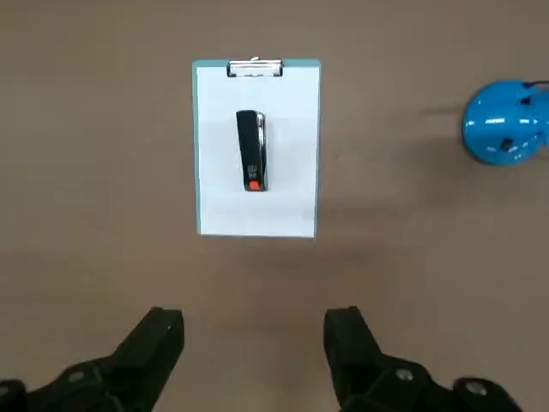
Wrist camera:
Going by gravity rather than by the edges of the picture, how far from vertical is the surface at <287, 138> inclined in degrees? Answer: 90
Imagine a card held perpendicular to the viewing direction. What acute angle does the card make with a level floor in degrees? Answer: 10
